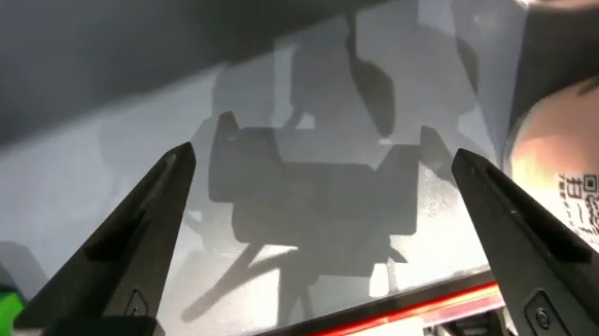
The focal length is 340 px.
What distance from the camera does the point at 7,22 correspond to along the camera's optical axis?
0.617ft

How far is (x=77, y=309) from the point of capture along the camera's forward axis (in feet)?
0.22

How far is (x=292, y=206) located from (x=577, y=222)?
11.2cm

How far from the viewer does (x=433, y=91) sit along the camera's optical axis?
16.5cm

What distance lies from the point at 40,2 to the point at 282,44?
0.13 metres

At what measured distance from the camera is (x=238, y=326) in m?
0.17

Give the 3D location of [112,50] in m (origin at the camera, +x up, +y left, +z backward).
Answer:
(0.062, 0.098, -0.182)

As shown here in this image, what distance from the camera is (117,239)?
83mm

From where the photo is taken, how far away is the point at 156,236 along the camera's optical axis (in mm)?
95

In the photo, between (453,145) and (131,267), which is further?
(453,145)

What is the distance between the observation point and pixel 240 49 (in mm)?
175

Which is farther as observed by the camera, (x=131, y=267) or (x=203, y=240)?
(x=203, y=240)

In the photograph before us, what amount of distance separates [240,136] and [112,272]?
0.354ft

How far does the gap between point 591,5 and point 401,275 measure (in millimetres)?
152

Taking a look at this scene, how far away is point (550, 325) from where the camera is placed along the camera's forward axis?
7.7 cm

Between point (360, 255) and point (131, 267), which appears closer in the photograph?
point (131, 267)

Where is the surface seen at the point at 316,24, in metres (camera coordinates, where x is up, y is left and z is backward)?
(0.071, -0.009, -0.171)
